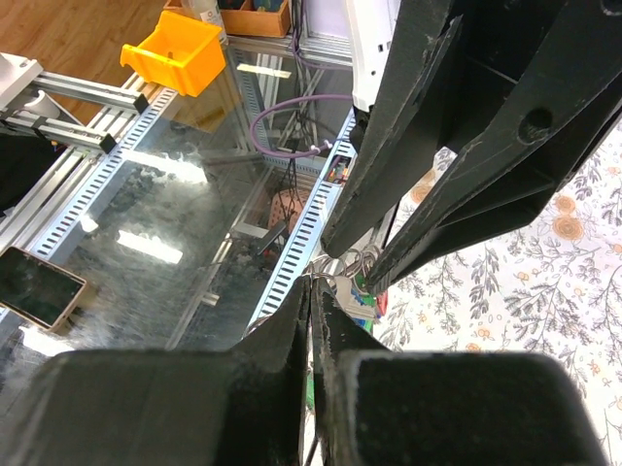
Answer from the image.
### Work out how far the spot at pixel (146, 123) is from the camera's viewpoint.
Its depth is about 0.697 meters.

### Tell me how far into the scene the spot at pixel (503, 362) sits, measured from the camera.
0.034 meters or so.

### need distance the spot at pixel (146, 123) to the spot at pixel (196, 80)
Around 0.123 meters.

### Can you tell how far the spot at pixel (196, 80) is from the camera?
0.696 meters.

### So how far away from us is the spot at pixel (67, 183) in this picture?
Approximately 0.642 meters.

